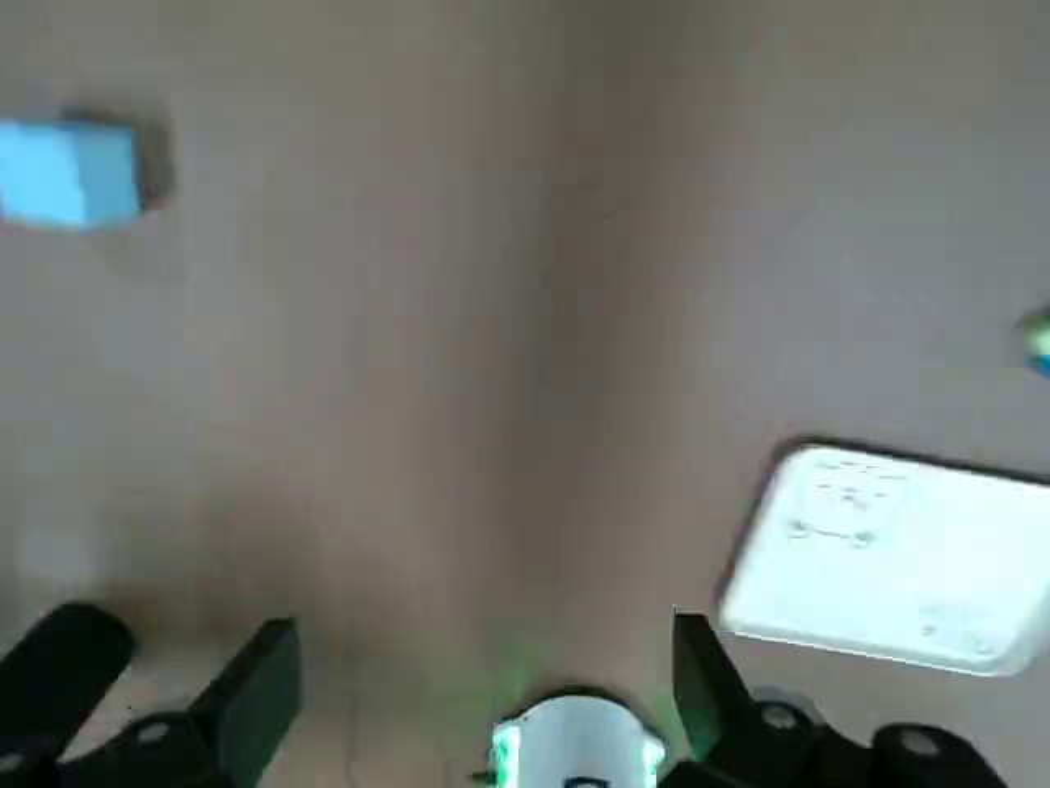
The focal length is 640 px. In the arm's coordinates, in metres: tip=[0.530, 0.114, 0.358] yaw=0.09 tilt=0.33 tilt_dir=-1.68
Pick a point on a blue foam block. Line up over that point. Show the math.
Blue foam block: at (71, 173)
Where the gripper would land: (549, 266)
Offset right in the picture ≈ -0.306 m
Offset up in the picture ≈ 0.074 m
Picture right, in the arm's axes = (cos(yaw), sin(yaw)) = (cos(0.09), sin(0.09)) = (0.996, 0.090)
Picture up, in the arm's axes = (-sin(yaw), cos(yaw)) = (-0.090, 0.996)
Move = offset right × picture right + offset up × picture up = -0.306 × (0.996, 0.090) + 0.074 × (-0.090, 0.996) = (-0.311, 0.046) m
New position = tip + move = (0.530, 0.114) + (-0.311, 0.046) = (0.219, 0.160) m
Distance to move = √((-0.311)² + 0.046²) = 0.314 m
Lined up already (within 0.02 m)? 0.314 ≥ 0.02, so no
